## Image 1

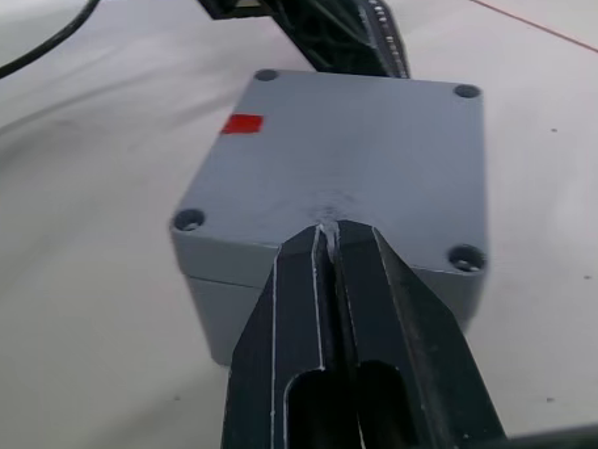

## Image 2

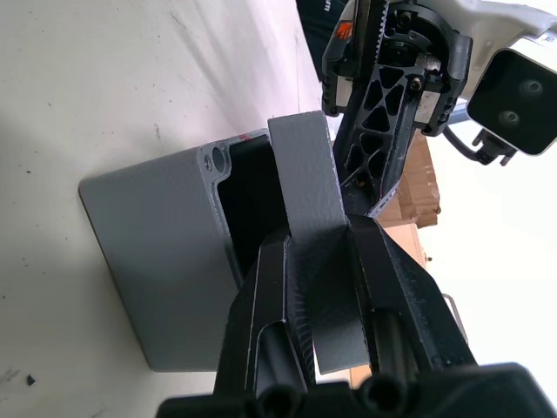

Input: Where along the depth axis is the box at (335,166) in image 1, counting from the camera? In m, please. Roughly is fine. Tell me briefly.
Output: Depth: 0.12 m.
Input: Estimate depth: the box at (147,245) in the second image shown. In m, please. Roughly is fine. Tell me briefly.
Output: Around 0.10 m.
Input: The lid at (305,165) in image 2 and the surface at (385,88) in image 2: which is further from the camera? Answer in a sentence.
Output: The surface at (385,88) in image 2 lies farther out.
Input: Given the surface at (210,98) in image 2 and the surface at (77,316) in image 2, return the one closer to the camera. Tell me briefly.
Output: the surface at (77,316) in image 2
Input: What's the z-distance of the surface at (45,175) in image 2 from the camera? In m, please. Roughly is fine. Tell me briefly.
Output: 0.09 m.
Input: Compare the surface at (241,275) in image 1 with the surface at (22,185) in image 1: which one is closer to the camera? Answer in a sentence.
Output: The surface at (241,275) in image 1 is closer to the camera.
